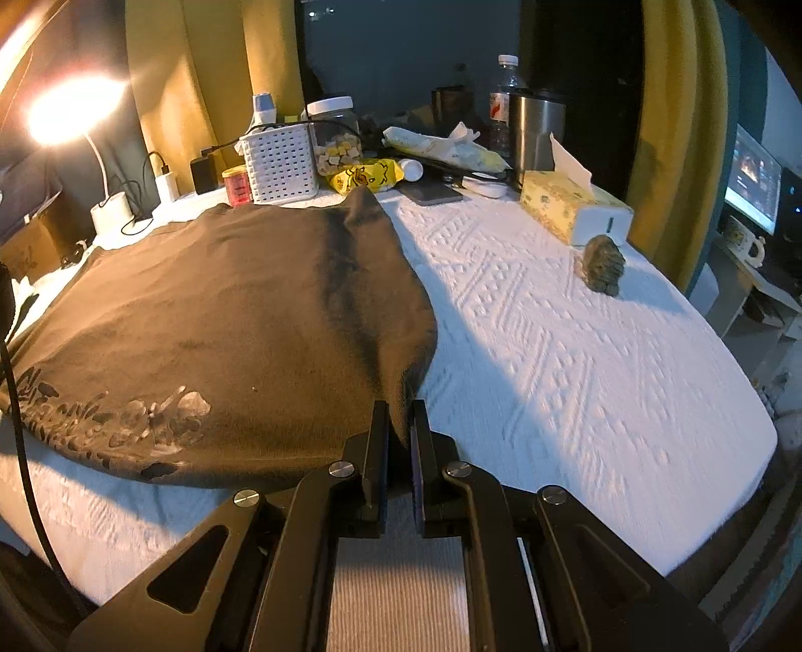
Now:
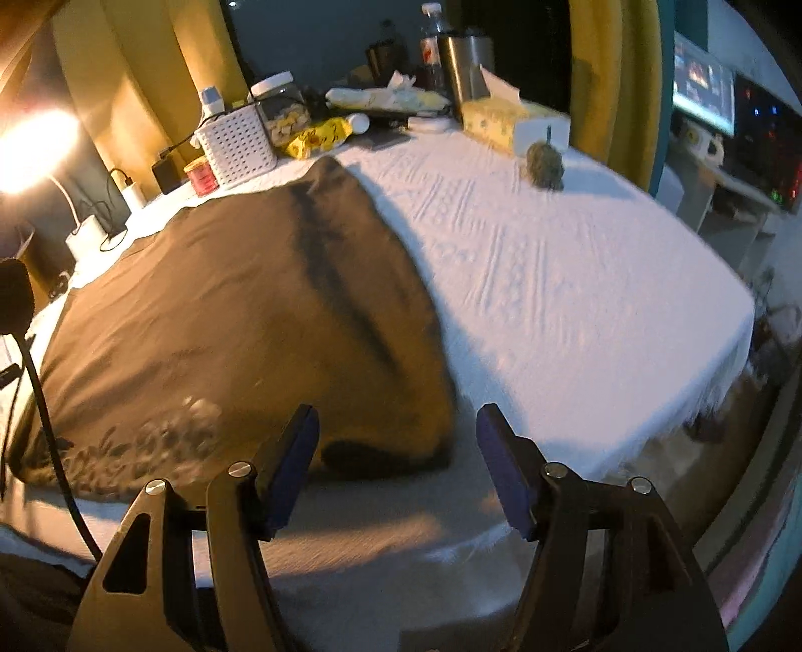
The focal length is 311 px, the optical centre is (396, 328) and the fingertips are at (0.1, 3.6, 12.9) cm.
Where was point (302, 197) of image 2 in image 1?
[336, 225]
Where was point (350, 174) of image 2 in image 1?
[385, 212]
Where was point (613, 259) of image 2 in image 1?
[660, 392]
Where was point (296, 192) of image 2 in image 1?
[332, 219]
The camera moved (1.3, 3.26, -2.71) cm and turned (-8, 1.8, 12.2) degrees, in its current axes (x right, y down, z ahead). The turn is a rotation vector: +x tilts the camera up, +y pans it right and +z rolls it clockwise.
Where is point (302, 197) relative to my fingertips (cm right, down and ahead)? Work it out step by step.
Match in image 1: (336, 225)
Lens distortion: too large to triangulate
Depth ≈ 27.7 cm
Right of the camera ≈ -9.4 cm
Down from the camera ≈ -12.9 cm
Offset = (right, down, depth) − fingertips = (-9.4, -12.9, 27.7) − (0.1, 3.6, 12.9) = (-9.5, -16.5, 14.8) cm
Between the fingers? no
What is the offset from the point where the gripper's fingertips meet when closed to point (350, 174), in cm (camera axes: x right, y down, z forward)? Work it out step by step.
Match in image 1: (385, 212)
Lens distortion: small
Corrected for the turn = (385, 212) rotated by (8, -1.8, -12.2) degrees = (343, 166)
Parallax in y = 166 − 174 = -8 px, too small to triangulate
Depth ≈ 29.9 cm
Right of the camera ≈ -5.0 cm
Down from the camera ≈ -16.4 cm
Offset = (right, down, depth) − fingertips = (-5.0, -16.4, 29.9) − (0.1, 3.6, 12.9) = (-5.1, -20.0, 17.0) cm
Between the fingers? no
